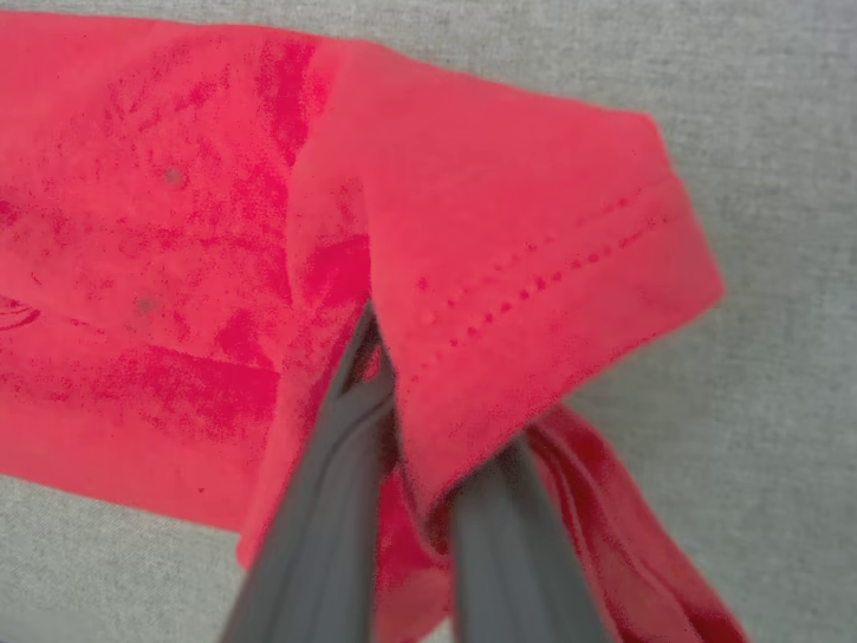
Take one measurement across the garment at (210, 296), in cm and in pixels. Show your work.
Physical size: about 14.5 cm
Edges: (183, 517), (245, 27)
Size in the image = sqrt((245 - 183)^2 + (517 - 27)^2) = 494 px
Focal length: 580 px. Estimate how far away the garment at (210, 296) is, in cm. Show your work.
Distance from the camera = focal length * physical size / size in the image = 580 * 14.5 / 494 = 17.0 cm
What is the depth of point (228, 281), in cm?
16.0
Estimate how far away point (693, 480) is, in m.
0.138
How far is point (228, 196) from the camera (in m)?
0.160
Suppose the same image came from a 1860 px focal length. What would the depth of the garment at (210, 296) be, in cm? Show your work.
Distance from the camera = focal length * physical size / size in the image = 1860 * 14.5 / 494 = 54.6 cm
